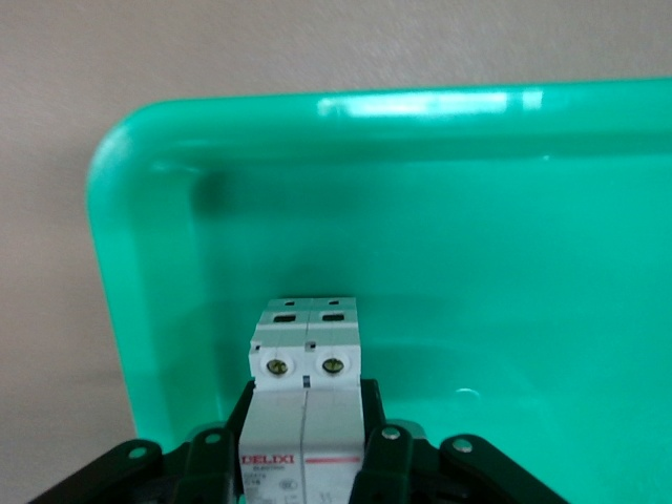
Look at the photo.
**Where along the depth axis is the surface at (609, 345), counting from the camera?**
roughly 17.4 centimetres

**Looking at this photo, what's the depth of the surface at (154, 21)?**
roughly 14.3 centimetres

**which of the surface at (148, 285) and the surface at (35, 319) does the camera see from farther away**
the surface at (35, 319)

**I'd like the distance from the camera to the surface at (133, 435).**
roughly 20.2 centimetres

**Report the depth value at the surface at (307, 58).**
roughly 14.5 centimetres

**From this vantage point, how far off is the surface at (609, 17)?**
roughly 13.8 centimetres

